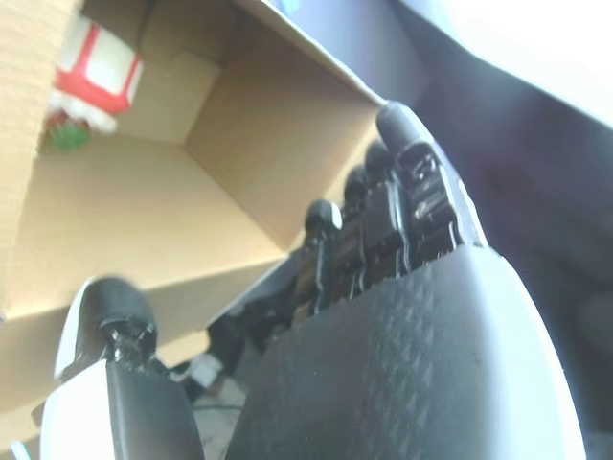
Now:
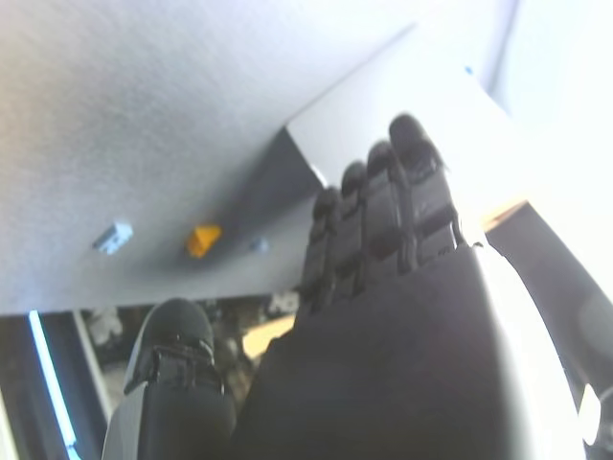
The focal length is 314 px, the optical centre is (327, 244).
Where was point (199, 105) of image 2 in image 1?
out of view
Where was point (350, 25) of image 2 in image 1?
out of view
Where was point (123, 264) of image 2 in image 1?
out of view
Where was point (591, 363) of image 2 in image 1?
out of view
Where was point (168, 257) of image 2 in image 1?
out of view
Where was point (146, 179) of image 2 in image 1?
out of view
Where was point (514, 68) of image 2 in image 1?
out of view
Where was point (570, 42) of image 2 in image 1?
out of view
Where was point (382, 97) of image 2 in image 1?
out of view
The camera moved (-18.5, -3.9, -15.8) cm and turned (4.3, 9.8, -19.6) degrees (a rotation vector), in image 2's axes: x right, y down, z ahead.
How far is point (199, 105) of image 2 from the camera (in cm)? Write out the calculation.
In image 1: out of view, so can't triangulate
Depth ≈ 22.7 cm
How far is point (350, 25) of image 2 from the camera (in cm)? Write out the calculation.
In image 1: out of view, so can't triangulate
Depth ≈ 23.2 cm
